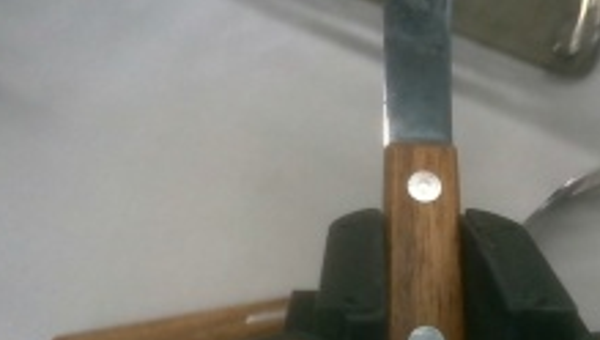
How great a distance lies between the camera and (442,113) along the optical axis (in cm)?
10.1

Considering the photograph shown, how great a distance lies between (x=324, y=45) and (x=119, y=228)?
10.6 cm

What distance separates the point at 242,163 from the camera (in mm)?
218

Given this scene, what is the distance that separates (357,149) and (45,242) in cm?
11.2

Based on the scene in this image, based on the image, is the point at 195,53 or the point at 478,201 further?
the point at 195,53

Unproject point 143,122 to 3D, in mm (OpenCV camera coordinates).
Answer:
(-59, -18, 239)

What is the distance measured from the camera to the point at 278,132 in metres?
0.223

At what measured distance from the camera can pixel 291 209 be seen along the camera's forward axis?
20.2 centimetres

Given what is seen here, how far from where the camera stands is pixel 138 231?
0.684 ft

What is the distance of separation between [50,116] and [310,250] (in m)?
0.126

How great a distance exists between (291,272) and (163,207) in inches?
2.15

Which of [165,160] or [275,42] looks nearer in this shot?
[165,160]

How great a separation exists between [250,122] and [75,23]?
10.8 centimetres

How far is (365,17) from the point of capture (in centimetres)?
25.0

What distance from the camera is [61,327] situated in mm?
193

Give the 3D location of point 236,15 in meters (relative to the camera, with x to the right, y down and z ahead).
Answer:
(-0.026, -0.066, 0.265)

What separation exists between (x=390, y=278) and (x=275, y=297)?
104 millimetres

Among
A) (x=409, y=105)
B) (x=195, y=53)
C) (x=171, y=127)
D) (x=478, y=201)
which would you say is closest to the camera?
(x=409, y=105)

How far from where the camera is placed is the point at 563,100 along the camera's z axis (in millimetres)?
206

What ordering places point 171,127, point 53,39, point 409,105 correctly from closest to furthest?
point 409,105
point 171,127
point 53,39

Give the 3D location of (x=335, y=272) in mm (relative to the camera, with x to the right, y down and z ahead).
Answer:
(5, 14, 80)

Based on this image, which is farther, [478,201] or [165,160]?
[165,160]

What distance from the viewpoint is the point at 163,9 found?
277mm
